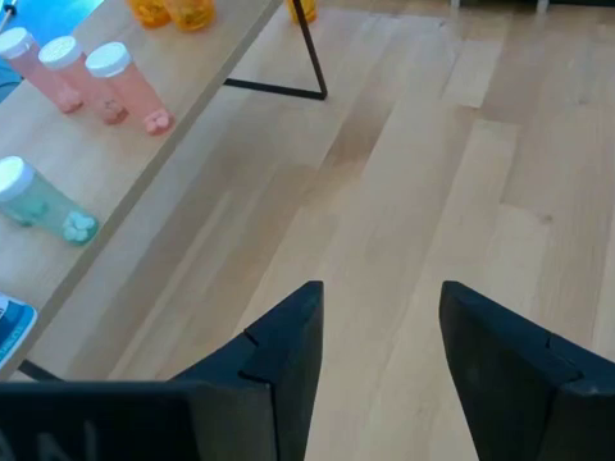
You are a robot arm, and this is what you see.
1. Is nudging the pale green medicine bottle seen at [13, 186] to the right in the camera frame the way to close the gap between it and the gripper?
yes
2. Suppose someone at the camera is told the pale green medicine bottle seen at [13, 186] is leftward of the white cap seen at [110, 58]. Were they told the truth?
yes
